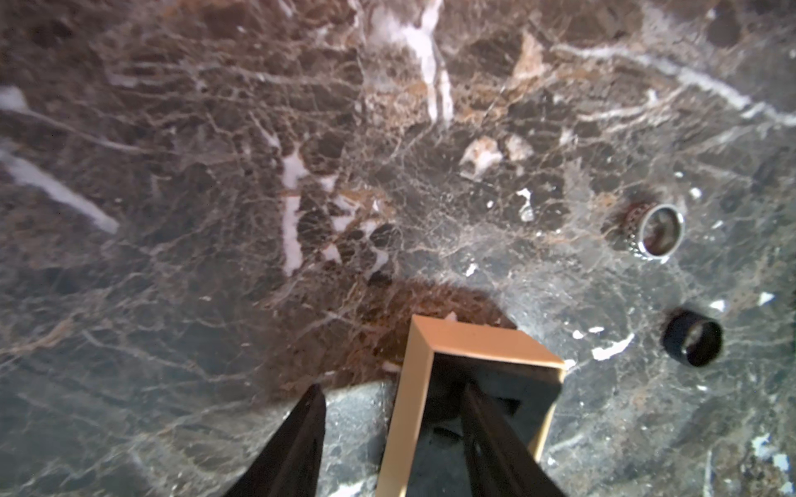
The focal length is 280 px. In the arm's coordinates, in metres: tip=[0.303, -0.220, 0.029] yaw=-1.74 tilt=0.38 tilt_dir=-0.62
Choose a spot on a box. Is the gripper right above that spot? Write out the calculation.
Box: pixel (454, 342)
Going straight down, the gripper lands at: (384, 373)
Gap right in the picture ≈ 0.021 m
Gap up in the picture ≈ 0.020 m
Picture right, in the arm's axes = (cos(yaw), sin(yaw)) = (cos(-1.74), sin(-1.74)) = (-0.168, -0.986)
Picture up, in the arm's axes = (-sin(yaw), cos(yaw)) = (0.986, -0.168)
Move = gap right · picture right + gap up · picture up = 0.021 · (-0.168, -0.986) + 0.020 · (0.986, -0.168) = (0.016, -0.024) m
Goal = tip + move = (0.303, -0.220) + (0.016, -0.024) = (0.319, -0.244) m
Distance to move = √(0.016² + (-0.024)²) = 0.029 m
Lined up (within 0.02 m)? 0.029 ≥ 0.02, so no
